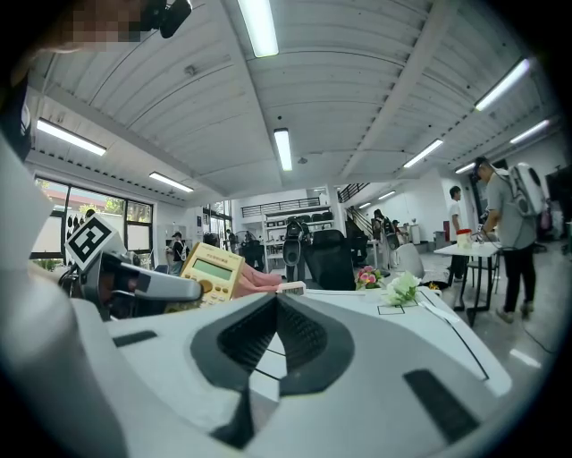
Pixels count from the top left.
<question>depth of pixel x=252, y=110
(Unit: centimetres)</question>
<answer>I'd estimate 138.3 centimetres.</answer>
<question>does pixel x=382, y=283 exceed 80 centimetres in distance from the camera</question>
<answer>no</answer>
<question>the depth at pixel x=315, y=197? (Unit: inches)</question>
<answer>Its depth is about 161.4 inches.</answer>
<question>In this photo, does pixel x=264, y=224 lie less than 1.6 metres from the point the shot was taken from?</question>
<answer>no</answer>
